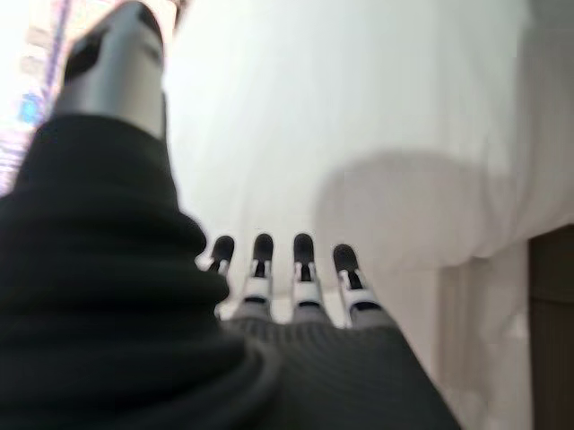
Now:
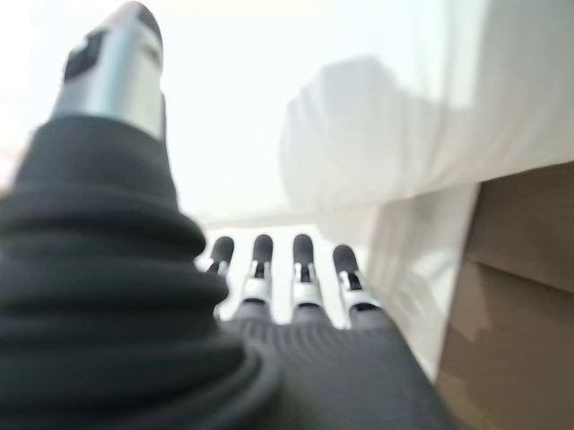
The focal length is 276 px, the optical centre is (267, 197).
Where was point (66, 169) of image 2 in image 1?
on the gripper
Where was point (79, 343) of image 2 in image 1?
on the gripper
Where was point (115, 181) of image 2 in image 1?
on the gripper
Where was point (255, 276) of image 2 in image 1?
on the gripper
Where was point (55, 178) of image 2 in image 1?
on the gripper
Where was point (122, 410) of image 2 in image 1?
on the gripper
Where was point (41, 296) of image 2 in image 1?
on the gripper
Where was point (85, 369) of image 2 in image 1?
on the gripper
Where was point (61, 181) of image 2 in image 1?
on the gripper
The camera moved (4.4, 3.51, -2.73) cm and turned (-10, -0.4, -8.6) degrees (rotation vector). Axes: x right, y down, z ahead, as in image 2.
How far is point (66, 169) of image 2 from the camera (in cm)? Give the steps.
In image 1: it moves with the camera, so can't triangulate
Depth by eye ≈ 5.4 cm
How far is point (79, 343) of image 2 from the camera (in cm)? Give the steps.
In image 1: it moves with the camera, so can't triangulate
Depth by eye ≈ 4.4 cm
